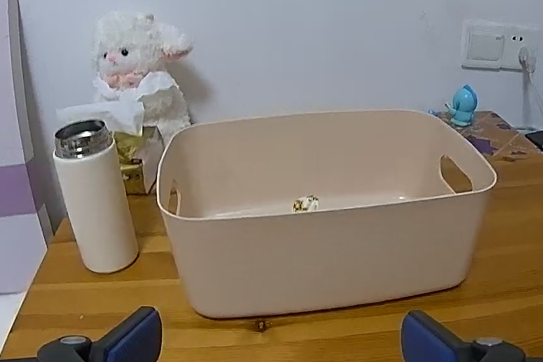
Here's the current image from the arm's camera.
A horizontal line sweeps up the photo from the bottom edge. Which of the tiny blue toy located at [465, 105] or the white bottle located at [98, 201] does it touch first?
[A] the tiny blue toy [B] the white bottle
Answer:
[B] the white bottle
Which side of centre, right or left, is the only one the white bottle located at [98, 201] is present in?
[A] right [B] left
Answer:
[B] left
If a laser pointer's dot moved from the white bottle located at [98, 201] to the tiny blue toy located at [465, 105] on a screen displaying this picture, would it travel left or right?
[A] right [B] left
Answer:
[A] right
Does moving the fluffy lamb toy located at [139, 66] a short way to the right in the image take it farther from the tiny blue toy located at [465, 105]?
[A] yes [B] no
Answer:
[B] no
